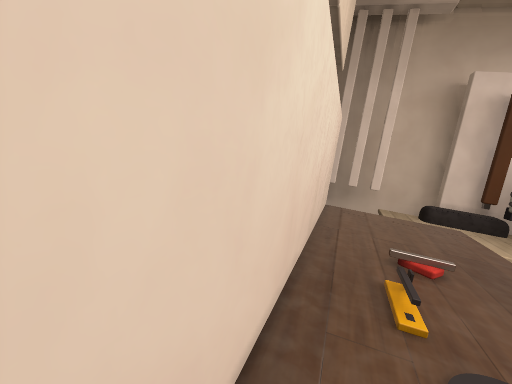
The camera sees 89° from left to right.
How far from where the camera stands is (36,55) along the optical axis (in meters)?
0.07

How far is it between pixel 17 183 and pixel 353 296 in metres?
0.66

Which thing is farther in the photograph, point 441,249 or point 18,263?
point 441,249

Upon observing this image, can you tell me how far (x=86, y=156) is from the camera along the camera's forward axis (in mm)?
89

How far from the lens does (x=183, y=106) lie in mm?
133

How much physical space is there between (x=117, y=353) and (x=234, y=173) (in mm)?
135

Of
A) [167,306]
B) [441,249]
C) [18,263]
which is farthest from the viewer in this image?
[441,249]

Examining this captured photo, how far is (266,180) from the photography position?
0.990 ft

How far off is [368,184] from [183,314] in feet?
9.32

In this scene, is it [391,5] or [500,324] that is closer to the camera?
[500,324]

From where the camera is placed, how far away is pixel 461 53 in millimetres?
2361

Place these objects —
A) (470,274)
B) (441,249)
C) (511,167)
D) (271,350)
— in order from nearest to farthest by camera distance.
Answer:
(271,350) < (470,274) < (441,249) < (511,167)

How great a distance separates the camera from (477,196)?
7.324 feet

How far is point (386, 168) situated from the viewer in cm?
266.2

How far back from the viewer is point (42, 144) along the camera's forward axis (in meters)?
0.07

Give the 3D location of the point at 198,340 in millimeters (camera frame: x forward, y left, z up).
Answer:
(205, 45, -116)

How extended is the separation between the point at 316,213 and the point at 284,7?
37.64 inches

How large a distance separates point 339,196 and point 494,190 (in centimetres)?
124.9

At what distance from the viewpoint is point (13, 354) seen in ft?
0.26

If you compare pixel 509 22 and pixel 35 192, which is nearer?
pixel 35 192

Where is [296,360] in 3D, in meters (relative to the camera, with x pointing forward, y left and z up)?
(0.398, -0.062, -0.256)

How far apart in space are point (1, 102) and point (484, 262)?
137.2 cm

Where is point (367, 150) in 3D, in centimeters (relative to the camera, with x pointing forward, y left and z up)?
(270.1, -114.9, 42.8)
